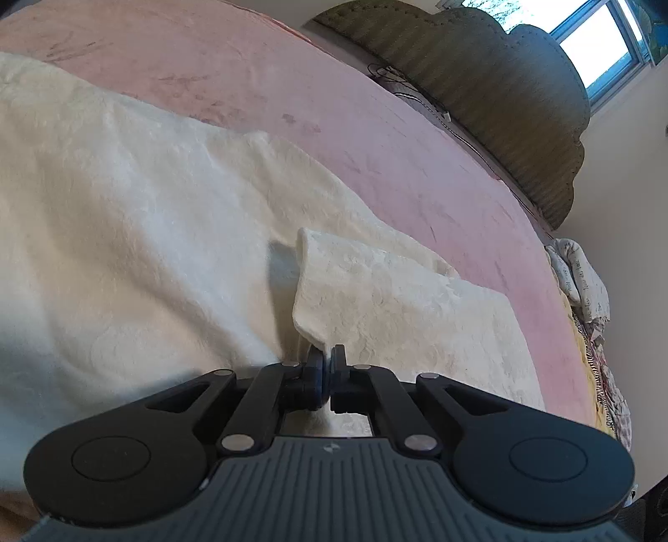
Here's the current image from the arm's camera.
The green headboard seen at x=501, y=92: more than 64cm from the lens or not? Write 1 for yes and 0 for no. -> 1
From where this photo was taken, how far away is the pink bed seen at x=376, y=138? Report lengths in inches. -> ~15.6in
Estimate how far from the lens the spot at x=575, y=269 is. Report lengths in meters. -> ~0.909m
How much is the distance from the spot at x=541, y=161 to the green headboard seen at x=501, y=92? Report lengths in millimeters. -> ~602mm
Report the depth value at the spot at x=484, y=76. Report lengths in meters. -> ~1.161m
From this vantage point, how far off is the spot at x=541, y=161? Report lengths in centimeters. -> ~155.1cm
